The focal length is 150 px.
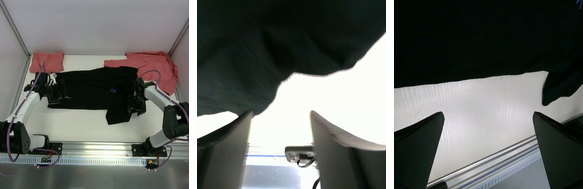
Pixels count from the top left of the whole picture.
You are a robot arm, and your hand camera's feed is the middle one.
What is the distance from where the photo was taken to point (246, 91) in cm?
16.6

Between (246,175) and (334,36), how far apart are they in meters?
0.498

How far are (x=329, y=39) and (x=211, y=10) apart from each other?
9.2 centimetres

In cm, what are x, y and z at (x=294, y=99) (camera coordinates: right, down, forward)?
(0.4, 0.6, 19.4)

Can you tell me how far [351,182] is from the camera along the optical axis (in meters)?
0.068

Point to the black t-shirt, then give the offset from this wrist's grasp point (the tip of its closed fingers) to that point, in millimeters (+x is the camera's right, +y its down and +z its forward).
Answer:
[234,59], offset (-42, -52, -9)

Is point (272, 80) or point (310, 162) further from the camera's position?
point (310, 162)

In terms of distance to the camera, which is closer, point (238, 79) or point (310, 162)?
point (238, 79)

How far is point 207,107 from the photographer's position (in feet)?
0.620

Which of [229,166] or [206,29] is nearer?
[229,166]

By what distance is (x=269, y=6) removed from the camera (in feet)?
0.353

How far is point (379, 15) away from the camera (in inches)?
4.24

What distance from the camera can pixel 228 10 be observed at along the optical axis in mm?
110

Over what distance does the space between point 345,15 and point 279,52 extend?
0.058 m

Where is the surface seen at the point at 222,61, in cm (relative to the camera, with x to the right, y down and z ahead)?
(-6.5, -3.1, 14.1)

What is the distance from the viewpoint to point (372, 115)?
0.720ft

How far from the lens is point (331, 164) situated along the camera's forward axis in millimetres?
89

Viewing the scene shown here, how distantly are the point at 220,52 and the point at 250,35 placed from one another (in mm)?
36
